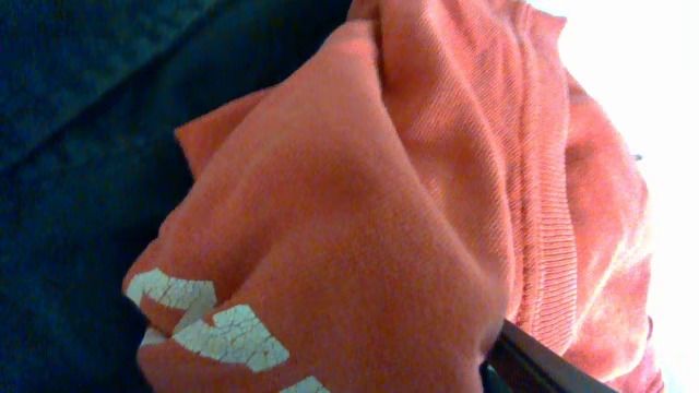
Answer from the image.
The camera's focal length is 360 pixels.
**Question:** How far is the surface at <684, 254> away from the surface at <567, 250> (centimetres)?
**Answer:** As the crow flies, the surface at <684, 254> to the surface at <567, 250> is 32.1 cm.

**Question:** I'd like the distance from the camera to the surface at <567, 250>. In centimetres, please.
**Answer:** From where the picture was taken, the surface at <567, 250> is about 10.6 cm away.

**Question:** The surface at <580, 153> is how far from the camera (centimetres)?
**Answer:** The depth at the surface at <580, 153> is 12.3 cm.

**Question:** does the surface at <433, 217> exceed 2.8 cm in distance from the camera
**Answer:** yes

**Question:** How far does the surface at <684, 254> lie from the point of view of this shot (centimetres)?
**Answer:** The surface at <684, 254> is at a depth of 31.9 cm.

